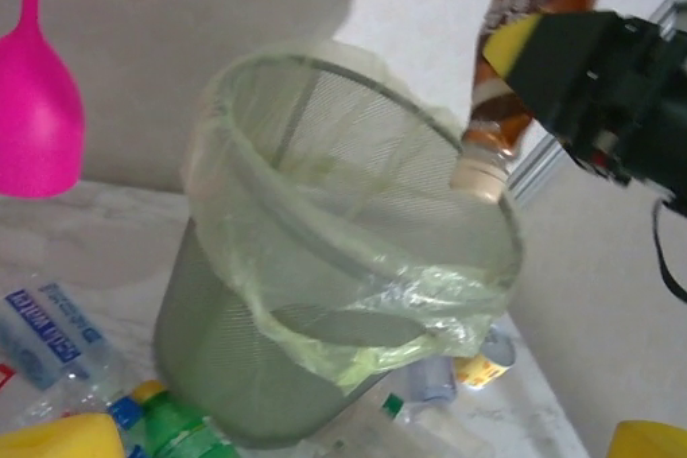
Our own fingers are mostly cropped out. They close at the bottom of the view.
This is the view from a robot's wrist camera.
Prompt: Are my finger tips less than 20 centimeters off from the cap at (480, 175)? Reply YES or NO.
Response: NO.

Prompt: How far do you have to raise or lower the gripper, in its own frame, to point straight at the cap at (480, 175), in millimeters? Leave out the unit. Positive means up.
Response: -26

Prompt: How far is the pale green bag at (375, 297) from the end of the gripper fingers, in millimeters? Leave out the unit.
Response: 206

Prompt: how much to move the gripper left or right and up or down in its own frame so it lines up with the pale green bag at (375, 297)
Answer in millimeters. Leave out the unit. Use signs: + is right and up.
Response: 5, -83

